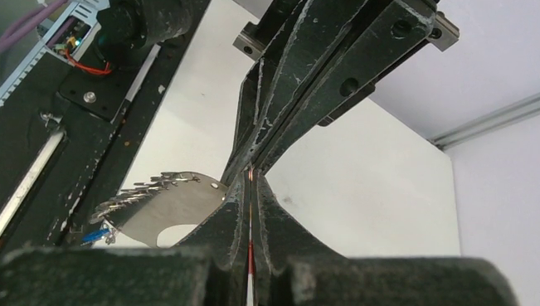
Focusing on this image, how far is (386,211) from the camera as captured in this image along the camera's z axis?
27.56 inches

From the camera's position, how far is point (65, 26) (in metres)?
0.448

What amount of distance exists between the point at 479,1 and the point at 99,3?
0.633 m

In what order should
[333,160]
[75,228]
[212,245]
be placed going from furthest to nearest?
[333,160] > [75,228] > [212,245]

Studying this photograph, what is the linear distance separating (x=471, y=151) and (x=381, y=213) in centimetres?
36.2

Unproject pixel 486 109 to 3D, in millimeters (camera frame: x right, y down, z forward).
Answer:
(503, -101, 847)

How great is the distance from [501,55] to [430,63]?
5.09 inches

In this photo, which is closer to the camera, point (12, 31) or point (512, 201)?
point (12, 31)

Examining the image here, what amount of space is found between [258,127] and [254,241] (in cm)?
9.4

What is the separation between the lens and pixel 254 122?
0.652 feet

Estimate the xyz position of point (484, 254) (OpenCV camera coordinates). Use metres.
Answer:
(0.439, 0.207, 0.754)

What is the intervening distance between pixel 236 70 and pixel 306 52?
18.11 inches

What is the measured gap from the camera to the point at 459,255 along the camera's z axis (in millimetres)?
785

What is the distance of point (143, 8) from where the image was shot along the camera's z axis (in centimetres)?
35.4

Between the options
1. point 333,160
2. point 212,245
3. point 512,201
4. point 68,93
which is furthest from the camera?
point 512,201

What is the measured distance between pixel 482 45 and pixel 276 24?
0.672 metres

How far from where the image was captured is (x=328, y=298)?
0.031 metres

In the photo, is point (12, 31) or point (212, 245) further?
point (12, 31)

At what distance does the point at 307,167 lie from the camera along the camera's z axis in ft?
2.029

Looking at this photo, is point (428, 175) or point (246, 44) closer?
point (246, 44)

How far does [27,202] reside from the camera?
359 mm

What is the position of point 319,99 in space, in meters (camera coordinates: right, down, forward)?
(0.023, -0.025, 0.166)

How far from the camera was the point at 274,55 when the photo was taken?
0.640 feet
